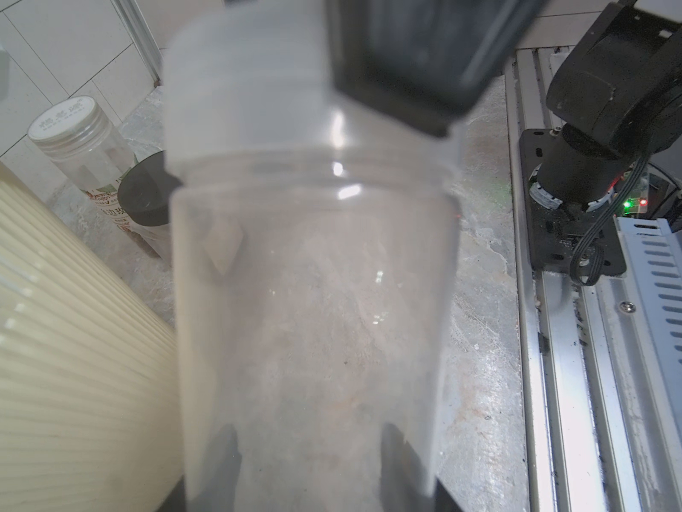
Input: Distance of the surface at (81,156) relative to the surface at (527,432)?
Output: 17.4 in
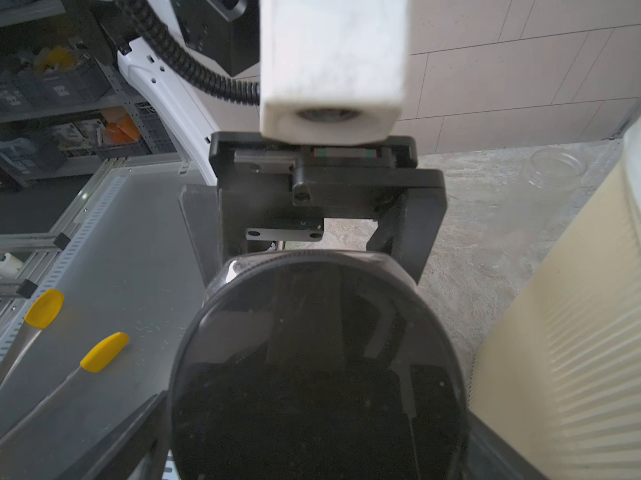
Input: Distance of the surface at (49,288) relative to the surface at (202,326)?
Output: 26.9 in
